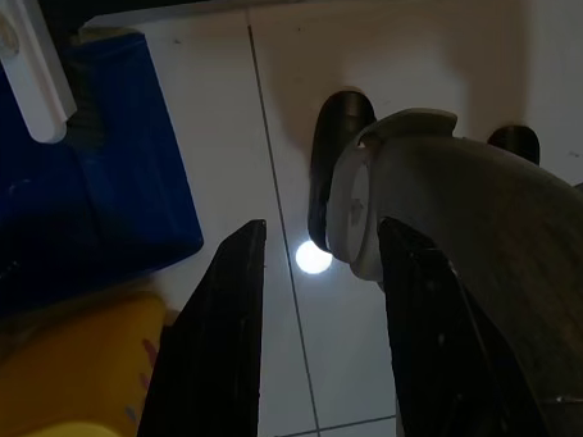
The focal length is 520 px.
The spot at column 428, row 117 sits 29.4 cm from the camera.
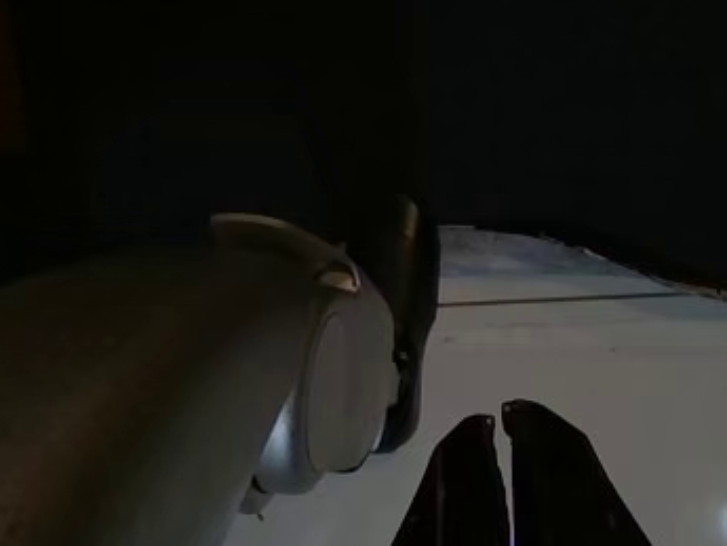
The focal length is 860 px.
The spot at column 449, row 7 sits 58.1 cm from the camera.
